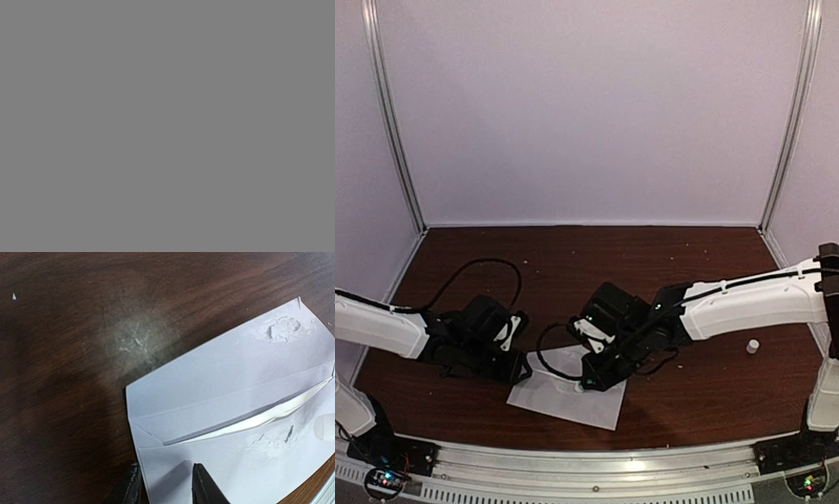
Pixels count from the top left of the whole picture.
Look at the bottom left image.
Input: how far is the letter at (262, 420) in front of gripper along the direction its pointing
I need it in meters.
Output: 0.032
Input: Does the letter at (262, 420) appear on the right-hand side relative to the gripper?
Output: Yes.
